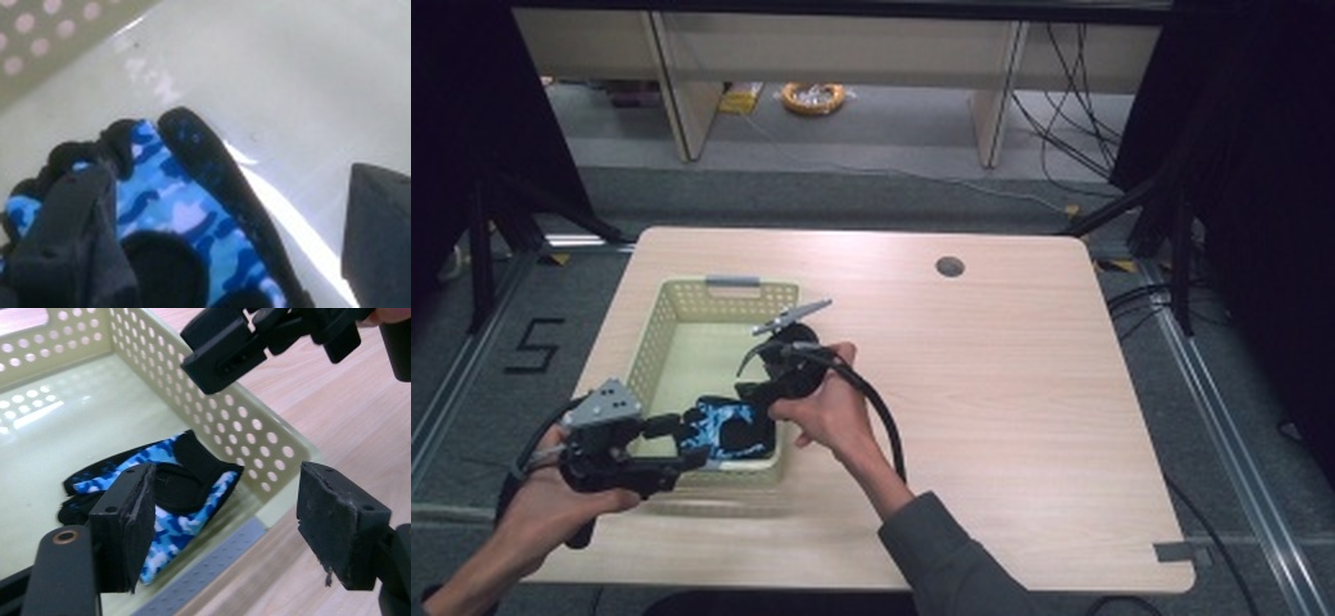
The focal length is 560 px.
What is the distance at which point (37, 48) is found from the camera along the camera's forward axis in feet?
0.850

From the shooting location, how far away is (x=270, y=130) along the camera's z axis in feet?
0.795

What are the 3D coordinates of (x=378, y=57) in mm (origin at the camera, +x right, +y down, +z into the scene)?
(76, -42, 252)

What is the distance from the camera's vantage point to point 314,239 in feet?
0.706

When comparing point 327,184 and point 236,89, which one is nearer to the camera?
point 327,184

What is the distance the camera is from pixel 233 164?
220mm

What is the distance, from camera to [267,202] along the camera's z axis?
0.226m

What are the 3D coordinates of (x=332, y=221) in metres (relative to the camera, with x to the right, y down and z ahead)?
(0.048, 0.026, 0.218)

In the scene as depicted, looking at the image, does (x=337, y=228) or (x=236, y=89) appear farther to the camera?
(x=236, y=89)

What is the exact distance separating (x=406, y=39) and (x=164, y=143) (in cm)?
12.0

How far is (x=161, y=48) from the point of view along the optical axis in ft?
0.900

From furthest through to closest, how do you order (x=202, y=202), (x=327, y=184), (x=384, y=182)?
(x=327, y=184), (x=202, y=202), (x=384, y=182)

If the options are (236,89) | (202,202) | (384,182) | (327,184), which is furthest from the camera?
(236,89)

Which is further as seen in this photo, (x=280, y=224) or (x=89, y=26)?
(x=89, y=26)

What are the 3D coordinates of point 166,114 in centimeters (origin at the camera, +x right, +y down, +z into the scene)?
(-1.7, -1.6, 24.0)

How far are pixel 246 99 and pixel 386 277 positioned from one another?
170mm

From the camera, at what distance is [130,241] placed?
20.0 centimetres

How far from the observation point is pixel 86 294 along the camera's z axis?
79 mm

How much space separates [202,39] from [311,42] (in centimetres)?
5.1

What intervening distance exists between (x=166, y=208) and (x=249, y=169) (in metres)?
0.047

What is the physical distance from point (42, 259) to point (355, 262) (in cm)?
5.7

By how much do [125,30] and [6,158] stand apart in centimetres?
8.8

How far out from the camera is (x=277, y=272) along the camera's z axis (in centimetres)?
18.4
